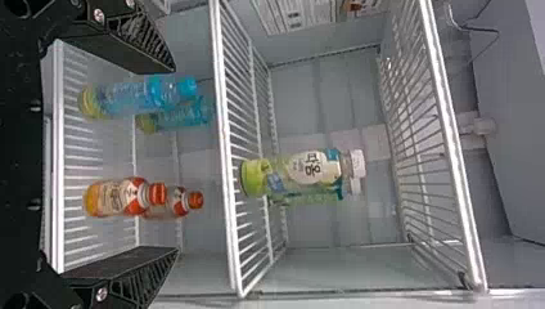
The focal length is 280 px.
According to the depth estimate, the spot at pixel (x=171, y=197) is 0.55m from the camera.
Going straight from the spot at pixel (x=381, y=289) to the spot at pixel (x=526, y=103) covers 0.41m.
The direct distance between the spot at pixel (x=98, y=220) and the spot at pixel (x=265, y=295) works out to 0.33m.
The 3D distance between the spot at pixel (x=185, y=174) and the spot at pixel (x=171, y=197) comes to 0.22m.
